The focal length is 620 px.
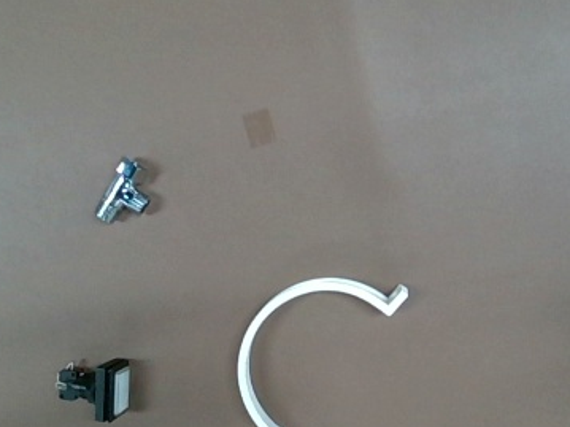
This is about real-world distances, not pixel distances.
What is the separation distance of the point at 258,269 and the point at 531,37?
31.3 cm

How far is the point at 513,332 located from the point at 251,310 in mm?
238

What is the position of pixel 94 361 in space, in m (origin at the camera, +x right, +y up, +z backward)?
(-0.176, -0.137, -0.568)

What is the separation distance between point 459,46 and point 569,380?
1.034 ft

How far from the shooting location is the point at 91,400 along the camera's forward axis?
553 mm

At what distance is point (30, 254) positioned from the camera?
568mm

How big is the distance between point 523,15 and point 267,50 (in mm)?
223

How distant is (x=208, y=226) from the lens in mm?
556

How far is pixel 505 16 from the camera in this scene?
533 millimetres

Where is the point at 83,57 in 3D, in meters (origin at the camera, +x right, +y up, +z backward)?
(-0.177, 0.136, -0.557)

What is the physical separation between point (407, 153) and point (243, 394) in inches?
10.20

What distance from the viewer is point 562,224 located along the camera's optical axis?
1.759ft

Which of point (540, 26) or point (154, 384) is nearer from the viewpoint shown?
point (540, 26)

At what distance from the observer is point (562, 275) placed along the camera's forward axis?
53.8 centimetres

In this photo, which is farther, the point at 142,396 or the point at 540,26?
the point at 142,396

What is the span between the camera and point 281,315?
555 millimetres

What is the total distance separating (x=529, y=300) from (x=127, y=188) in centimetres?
37.1

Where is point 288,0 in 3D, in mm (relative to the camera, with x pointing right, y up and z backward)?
(3, 183, -544)

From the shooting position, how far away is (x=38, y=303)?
1.869 ft

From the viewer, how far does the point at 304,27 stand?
544 mm
